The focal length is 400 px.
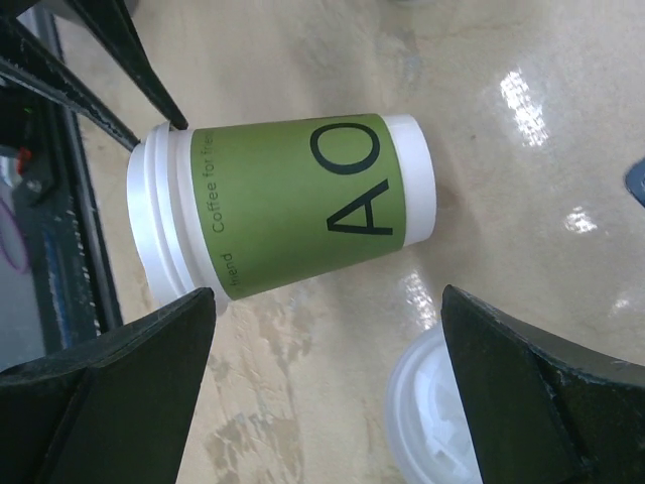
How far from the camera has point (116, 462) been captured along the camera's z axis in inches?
3.22

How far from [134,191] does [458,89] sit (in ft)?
0.584

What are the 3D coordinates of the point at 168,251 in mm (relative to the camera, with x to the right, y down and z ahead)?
(-60, 1, 148)

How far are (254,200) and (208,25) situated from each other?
0.262 meters

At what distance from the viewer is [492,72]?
0.703ft

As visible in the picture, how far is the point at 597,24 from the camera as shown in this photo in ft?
0.622

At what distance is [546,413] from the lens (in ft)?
0.250

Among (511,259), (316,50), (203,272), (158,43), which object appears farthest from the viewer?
(158,43)

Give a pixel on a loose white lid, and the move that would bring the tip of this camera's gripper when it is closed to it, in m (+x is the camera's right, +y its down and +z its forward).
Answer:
(433,424), offset (0.055, 0.074, 0.057)

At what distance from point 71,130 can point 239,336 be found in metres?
0.339

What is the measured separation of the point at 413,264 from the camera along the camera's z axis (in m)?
0.237

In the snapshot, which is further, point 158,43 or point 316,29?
point 158,43

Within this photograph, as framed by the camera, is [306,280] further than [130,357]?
Yes

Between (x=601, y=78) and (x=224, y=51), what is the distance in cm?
26.7

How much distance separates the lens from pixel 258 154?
0.153 m

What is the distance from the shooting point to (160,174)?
14.6 cm

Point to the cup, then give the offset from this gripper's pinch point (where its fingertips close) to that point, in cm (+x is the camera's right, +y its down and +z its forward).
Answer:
[288, 208], offset (-1.4, -3.3, 0.1)

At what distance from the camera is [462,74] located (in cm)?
22.2

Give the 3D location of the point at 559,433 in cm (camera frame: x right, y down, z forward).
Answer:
(4.2, 3.4, 7.2)
